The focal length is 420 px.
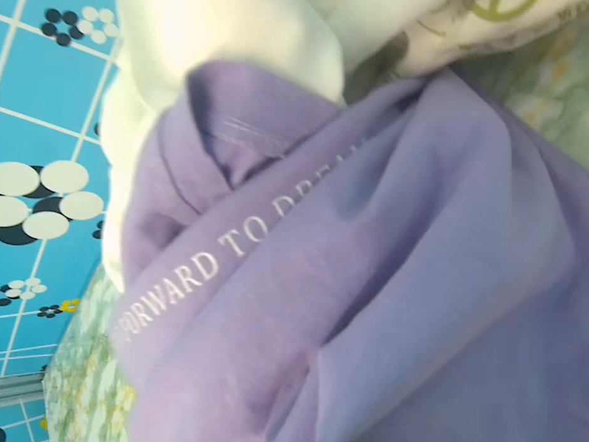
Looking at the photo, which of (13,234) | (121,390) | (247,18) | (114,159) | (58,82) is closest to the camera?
(247,18)

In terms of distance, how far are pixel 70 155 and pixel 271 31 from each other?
499mm

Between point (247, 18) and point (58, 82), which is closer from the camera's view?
point (247, 18)

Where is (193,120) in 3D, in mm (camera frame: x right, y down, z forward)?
(-34, -33, 149)

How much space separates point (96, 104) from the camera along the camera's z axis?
0.53 metres

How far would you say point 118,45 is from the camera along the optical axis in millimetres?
485

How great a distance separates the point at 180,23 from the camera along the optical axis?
153 mm

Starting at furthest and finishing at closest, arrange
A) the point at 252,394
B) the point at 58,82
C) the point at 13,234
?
1. the point at 13,234
2. the point at 58,82
3. the point at 252,394

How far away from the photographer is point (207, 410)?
0.392 ft

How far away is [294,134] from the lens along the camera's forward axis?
153mm

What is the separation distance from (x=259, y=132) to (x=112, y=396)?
553 millimetres

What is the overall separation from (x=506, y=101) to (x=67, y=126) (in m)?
0.50

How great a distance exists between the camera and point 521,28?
0.529 ft

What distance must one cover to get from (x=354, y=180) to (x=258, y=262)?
0.135 feet

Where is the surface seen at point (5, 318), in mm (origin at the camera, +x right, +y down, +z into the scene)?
(-488, 155, 741)

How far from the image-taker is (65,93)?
1.647 ft

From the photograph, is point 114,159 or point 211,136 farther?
point 114,159

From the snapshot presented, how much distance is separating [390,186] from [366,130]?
0.110ft

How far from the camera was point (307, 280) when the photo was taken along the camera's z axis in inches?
4.72

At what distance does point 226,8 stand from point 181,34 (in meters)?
0.02

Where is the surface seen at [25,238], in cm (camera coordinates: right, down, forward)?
(-38.8, 2.4, 63.4)

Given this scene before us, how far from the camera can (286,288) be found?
0.12 meters

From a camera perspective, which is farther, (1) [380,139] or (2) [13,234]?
(2) [13,234]
